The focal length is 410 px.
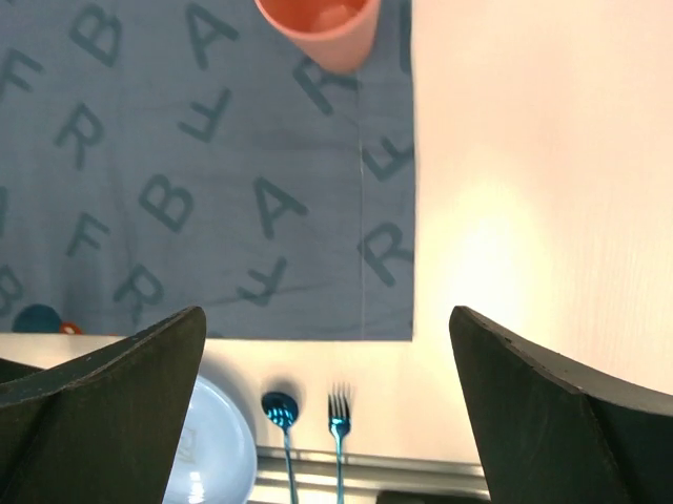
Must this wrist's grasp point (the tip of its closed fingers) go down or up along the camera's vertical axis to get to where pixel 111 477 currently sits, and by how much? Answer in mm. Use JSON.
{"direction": "down", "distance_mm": 27}

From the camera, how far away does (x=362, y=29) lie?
28.6 cm

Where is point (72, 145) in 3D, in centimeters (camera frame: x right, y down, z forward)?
(-27.6, -11.5, 42.5)

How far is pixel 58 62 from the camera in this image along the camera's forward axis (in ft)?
1.36

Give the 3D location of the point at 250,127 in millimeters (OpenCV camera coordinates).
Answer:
(-83, -125, 400)

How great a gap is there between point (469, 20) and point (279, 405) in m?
0.41

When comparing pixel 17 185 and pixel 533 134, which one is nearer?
pixel 533 134

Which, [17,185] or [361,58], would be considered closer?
[361,58]

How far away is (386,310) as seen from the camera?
16.11 inches

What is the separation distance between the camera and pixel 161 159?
1.361 feet

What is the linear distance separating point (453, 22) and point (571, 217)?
0.21 metres

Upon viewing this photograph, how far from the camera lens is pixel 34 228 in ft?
1.47

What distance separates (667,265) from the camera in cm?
37.0

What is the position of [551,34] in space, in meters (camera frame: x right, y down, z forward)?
(0.188, -0.194, 0.357)

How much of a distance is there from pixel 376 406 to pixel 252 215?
0.772ft

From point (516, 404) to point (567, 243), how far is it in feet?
1.09

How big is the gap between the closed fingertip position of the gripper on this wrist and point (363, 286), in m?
0.26

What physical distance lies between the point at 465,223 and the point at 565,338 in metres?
0.15

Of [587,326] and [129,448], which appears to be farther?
[587,326]

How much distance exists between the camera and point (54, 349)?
1.542 ft

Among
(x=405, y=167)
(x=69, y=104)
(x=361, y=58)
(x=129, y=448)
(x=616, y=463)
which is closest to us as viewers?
(x=616, y=463)

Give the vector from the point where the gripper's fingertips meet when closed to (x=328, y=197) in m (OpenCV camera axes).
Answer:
(-0.004, -0.076, 0.252)

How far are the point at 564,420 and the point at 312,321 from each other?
35.3cm

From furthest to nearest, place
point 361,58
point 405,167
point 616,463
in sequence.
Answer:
1. point 405,167
2. point 361,58
3. point 616,463

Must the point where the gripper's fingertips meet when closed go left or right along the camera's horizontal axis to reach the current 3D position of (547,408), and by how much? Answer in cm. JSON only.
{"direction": "right", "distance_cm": 4.7}

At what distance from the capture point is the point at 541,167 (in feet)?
1.22

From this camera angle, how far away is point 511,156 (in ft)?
1.23
